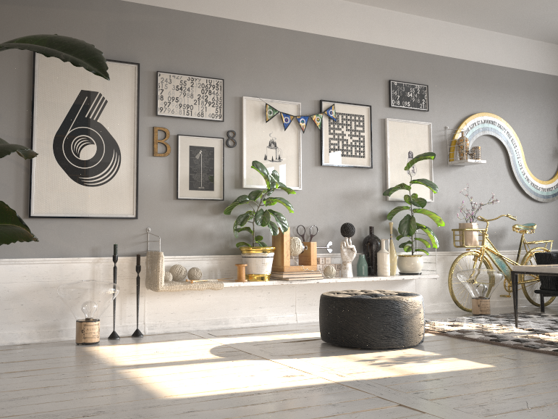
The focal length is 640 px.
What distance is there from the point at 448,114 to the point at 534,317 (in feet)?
7.12

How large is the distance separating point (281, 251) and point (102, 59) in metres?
4.46

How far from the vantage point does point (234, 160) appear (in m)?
5.43

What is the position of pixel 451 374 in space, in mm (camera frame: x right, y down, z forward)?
(927, 882, 3519)

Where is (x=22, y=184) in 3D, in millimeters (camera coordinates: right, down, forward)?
(-1858, -180, 4563)

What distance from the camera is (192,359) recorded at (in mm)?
3908

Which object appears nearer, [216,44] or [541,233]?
[216,44]

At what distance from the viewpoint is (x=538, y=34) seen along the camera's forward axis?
7.21 metres

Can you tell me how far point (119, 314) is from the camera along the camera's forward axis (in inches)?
192

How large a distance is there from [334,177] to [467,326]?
1.72 m

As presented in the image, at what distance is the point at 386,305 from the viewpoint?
4.25 m

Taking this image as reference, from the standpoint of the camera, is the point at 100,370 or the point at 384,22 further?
the point at 384,22

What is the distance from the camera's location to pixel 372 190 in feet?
20.2

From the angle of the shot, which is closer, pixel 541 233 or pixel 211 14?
pixel 211 14

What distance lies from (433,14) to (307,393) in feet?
15.4

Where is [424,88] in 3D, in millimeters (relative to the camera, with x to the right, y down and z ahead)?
(1475, -1225, 6509)

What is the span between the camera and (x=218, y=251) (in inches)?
209

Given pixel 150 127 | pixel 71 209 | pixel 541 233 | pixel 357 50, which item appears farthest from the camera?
pixel 541 233

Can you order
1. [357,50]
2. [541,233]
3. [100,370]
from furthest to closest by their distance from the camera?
[541,233], [357,50], [100,370]

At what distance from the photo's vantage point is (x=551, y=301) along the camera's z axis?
7.00 meters

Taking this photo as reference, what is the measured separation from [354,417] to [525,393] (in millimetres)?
930

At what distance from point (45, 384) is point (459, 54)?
5.36 meters

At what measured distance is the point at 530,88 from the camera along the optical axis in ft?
24.1
